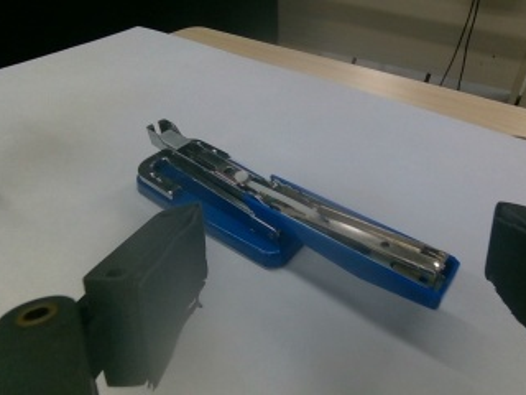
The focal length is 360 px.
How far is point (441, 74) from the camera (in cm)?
136.2
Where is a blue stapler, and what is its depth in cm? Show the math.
Location: (267, 218)
Edges: (269, 266), (305, 191)
Span in the image = sqrt((305 - 269)**2 + (266 - 191)**2) = 83 px
Actual span ~ 4.6 cm
Depth = focal length * actual span / span in the image = 360 * 4.6 / 83 = 20.0 cm
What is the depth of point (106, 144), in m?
0.30
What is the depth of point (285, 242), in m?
0.20
